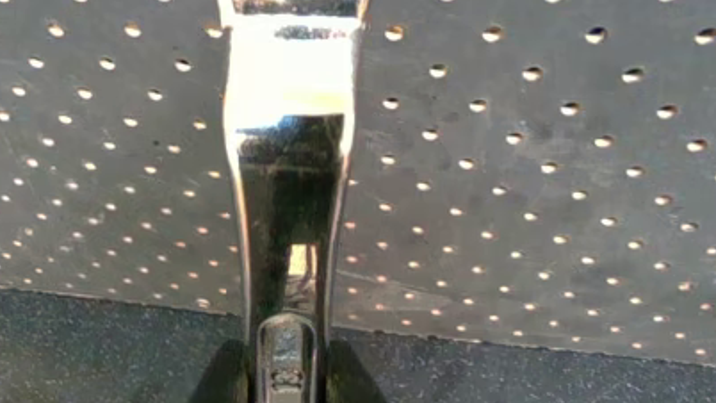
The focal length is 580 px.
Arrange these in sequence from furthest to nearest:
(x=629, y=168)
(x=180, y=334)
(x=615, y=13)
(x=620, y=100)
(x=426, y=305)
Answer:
1. (x=180, y=334)
2. (x=426, y=305)
3. (x=629, y=168)
4. (x=620, y=100)
5. (x=615, y=13)

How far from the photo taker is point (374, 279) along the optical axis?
26.5 cm

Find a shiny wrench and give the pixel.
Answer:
(287, 111)

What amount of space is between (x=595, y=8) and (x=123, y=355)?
10.44 inches

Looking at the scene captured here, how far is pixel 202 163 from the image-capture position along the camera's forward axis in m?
0.21

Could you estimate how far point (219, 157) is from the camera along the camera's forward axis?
208 millimetres

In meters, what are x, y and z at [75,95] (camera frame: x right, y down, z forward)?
(-0.098, -0.037, 0.187)

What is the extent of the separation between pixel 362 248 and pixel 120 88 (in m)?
0.12

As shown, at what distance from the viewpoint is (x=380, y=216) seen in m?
0.23

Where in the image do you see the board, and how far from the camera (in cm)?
[604,111], 17.9 cm

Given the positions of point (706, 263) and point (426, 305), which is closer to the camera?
point (706, 263)

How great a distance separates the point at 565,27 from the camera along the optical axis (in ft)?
0.52

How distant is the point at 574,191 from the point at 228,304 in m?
0.17

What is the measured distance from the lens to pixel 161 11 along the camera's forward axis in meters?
0.16

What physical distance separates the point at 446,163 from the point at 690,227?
0.291ft

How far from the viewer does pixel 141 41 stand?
6.57 inches

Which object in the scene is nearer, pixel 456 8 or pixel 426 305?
pixel 456 8

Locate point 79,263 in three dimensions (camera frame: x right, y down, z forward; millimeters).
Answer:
(-143, 32, 280)

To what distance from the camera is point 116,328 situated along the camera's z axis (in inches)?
11.87
